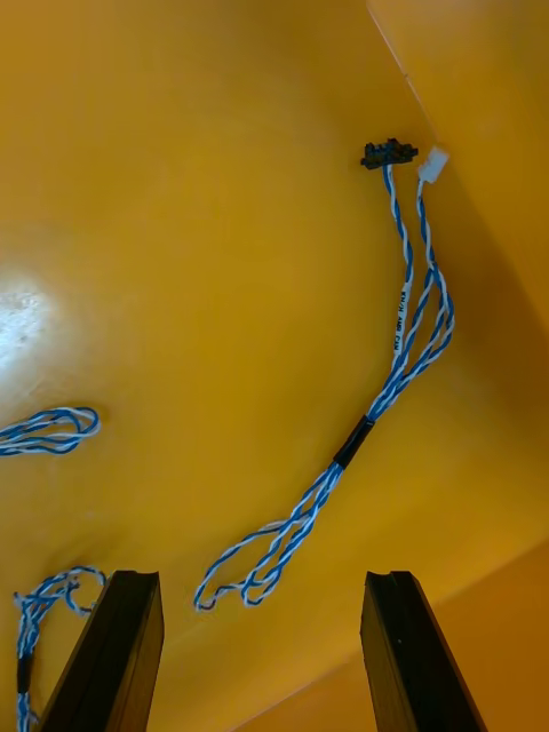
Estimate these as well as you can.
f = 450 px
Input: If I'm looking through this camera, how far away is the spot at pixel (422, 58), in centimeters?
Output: 12.0 centimeters.
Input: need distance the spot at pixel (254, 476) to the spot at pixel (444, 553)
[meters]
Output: 0.084 meters.
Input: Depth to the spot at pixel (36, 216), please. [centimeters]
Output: 13.1 centimeters.
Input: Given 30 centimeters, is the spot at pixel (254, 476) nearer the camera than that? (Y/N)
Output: Y.
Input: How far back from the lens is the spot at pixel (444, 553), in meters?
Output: 0.177 meters.
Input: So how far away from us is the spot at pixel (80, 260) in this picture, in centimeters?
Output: 13.5 centimeters.
